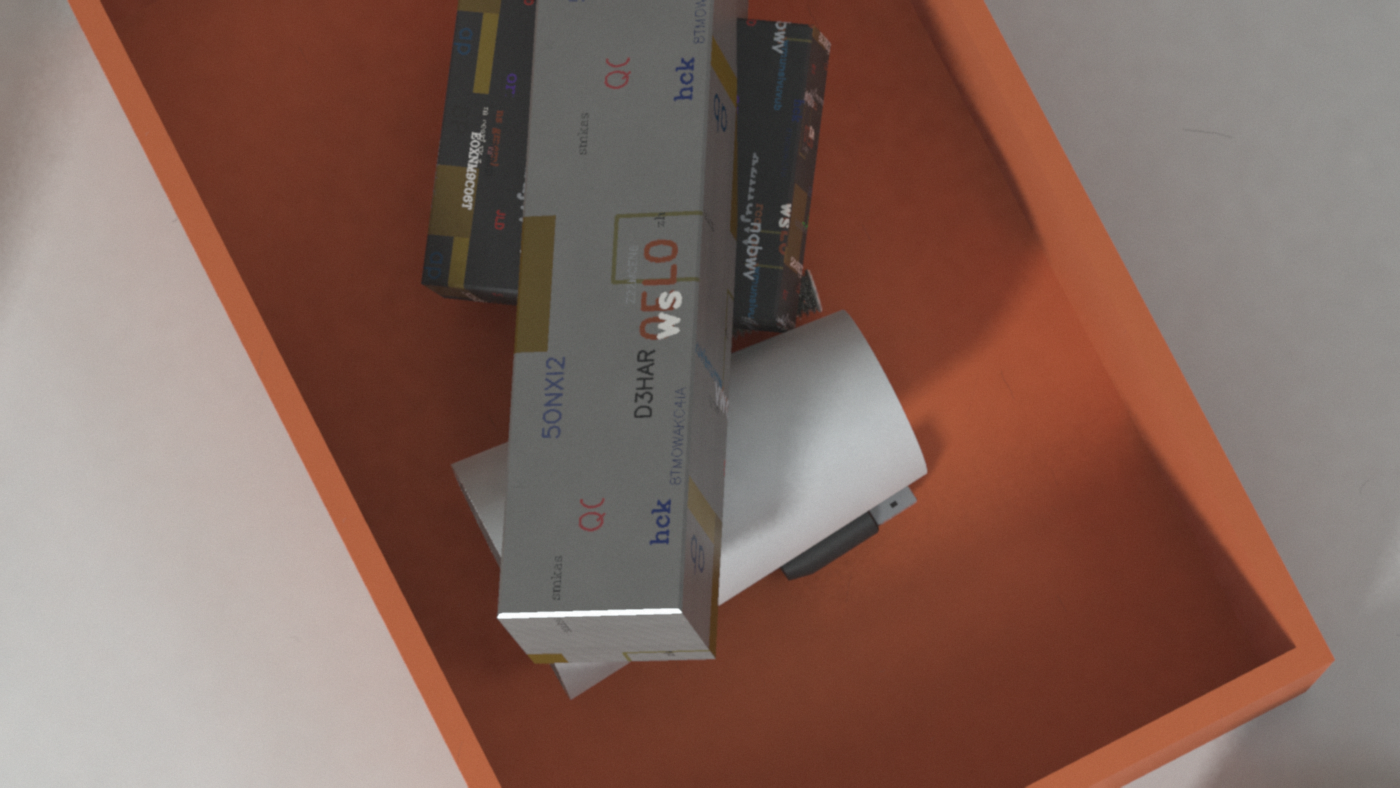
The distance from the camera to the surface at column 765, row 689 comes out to 155 cm.
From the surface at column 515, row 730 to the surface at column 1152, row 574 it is 17 cm.
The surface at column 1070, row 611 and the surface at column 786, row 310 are 11 cm apart.
